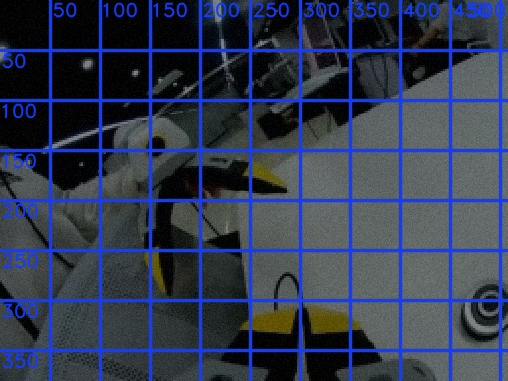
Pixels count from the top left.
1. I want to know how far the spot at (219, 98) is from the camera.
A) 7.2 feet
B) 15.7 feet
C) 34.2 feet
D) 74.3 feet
B) 15.7 feet
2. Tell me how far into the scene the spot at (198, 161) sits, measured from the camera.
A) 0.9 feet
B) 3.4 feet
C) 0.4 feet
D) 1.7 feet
A) 0.9 feet
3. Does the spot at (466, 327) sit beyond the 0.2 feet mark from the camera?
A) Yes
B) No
A) Yes
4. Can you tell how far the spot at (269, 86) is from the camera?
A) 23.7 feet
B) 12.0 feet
B) 12.0 feet
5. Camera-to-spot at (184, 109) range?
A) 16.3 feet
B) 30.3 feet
A) 16.3 feet
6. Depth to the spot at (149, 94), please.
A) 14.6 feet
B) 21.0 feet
A) 14.6 feet
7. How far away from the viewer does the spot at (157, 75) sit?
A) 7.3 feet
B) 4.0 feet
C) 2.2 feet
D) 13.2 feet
D) 13.2 feet
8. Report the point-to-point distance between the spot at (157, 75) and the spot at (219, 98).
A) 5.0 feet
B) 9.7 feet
A) 5.0 feet
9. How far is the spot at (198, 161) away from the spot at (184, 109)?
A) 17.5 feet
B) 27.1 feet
A) 17.5 feet
